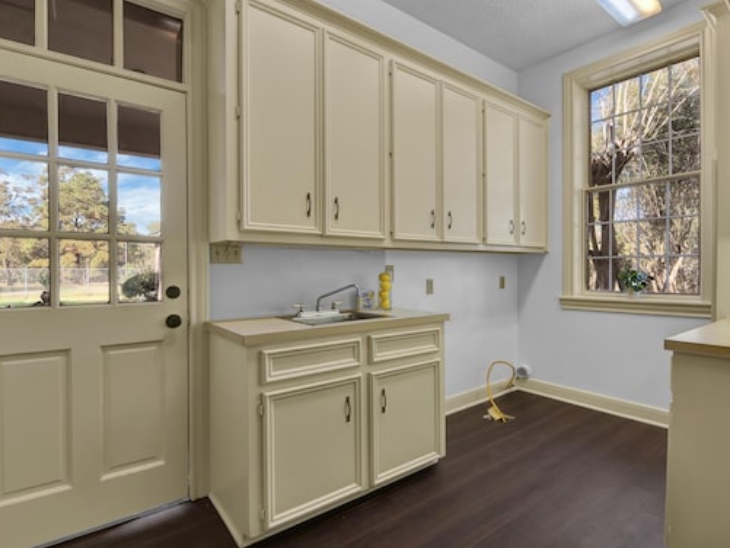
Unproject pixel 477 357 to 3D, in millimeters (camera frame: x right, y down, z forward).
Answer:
(981, 727, 3563)

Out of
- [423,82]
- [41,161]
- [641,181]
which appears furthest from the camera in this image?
[641,181]

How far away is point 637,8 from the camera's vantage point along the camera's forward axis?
280 cm

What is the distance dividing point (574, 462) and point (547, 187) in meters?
2.30

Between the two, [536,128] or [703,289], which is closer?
[703,289]

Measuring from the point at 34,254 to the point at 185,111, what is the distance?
938 millimetres

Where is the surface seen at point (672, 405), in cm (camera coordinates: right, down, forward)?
(115, 49, 148)

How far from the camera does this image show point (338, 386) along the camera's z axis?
2.05m

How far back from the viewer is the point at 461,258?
11.4 ft

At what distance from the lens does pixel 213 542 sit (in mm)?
1884

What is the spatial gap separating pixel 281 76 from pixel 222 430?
1.74 meters

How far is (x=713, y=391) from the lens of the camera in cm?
138

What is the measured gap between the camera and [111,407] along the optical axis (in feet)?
6.68

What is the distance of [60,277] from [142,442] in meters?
0.84

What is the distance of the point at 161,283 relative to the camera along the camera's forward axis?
216 centimetres

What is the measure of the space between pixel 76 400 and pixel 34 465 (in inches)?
11.3

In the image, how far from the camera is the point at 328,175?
2.23m

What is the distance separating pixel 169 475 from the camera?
217 centimetres

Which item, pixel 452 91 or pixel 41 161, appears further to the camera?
pixel 452 91

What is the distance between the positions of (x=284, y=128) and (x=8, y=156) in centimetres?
112

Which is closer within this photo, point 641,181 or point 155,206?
point 155,206

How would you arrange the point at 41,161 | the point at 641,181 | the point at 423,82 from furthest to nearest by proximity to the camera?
1. the point at 641,181
2. the point at 423,82
3. the point at 41,161

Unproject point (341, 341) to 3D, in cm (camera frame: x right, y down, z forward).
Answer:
(-11, 33, 206)
